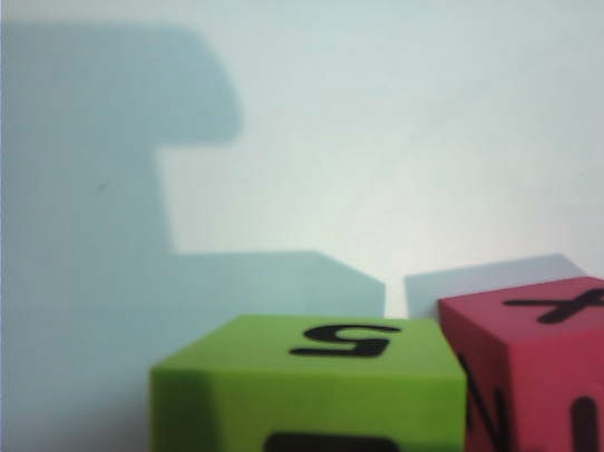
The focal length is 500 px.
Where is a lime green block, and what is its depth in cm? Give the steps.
Location: (301, 425)
Edges: (152, 425), (463, 425)
Apparent size = 463 − 152 = 311 px
True size ≈ 5.0 cm
Depth = focal length × true size / apparent size = 500 × 5.0 / 311 = 8.0 cm
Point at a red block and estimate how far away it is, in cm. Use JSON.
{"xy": [591, 370], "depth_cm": 11.2}
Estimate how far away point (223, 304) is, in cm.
14.7
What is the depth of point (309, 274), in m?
0.15
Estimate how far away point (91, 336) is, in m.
0.14
